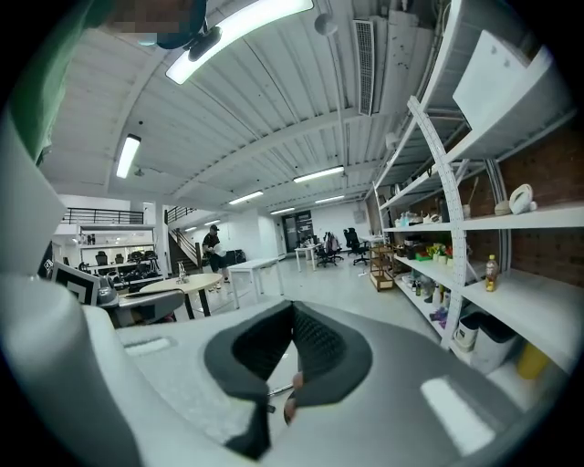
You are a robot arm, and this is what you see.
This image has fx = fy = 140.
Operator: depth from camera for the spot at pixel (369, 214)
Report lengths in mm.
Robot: The spot at pixel (369, 214) sits about 5335 millimeters away.
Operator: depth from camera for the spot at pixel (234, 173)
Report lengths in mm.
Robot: The spot at pixel (234, 173) sits about 3084 millimeters away.
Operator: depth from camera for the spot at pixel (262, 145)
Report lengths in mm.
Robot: The spot at pixel (262, 145) sits about 2070 millimeters away.
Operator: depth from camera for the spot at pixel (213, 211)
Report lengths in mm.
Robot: The spot at pixel (213, 211) sits about 4584 millimeters away.
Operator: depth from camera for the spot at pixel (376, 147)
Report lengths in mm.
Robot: The spot at pixel (376, 147) sits about 2625 millimeters away.
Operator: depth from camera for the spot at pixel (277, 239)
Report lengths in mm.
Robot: The spot at pixel (277, 239) sits about 5689 millimeters away.
